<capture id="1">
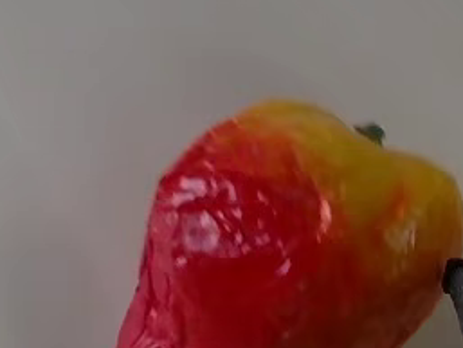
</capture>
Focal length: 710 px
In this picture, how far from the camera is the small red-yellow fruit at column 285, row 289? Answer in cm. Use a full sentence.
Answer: Looking through the camera, the small red-yellow fruit at column 285, row 289 is about 10.0cm away.
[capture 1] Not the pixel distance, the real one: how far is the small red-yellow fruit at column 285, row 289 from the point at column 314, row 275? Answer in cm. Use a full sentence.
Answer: Measured point to point, the small red-yellow fruit at column 285, row 289 and the point at column 314, row 275 are 0.5cm apart.
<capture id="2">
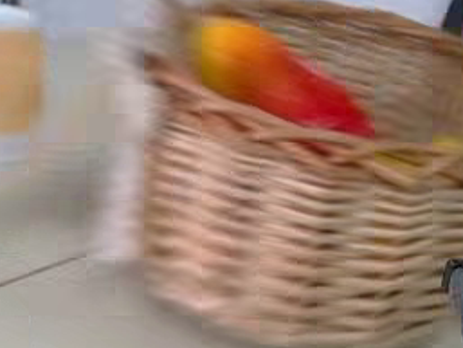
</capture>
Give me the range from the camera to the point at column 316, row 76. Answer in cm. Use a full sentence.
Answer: Along the camera's viewing axis, the point at column 316, row 76 is 34.1cm out.
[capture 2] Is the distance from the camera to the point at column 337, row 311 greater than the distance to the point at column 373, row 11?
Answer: no
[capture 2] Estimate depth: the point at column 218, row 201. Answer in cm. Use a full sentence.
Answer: From the lens, the point at column 218, row 201 is about 27.4cm away.
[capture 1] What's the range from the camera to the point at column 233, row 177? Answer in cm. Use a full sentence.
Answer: Seen from the camera, the point at column 233, row 177 lies at a depth of 10.7cm.
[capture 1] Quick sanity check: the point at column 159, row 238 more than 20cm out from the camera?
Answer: no
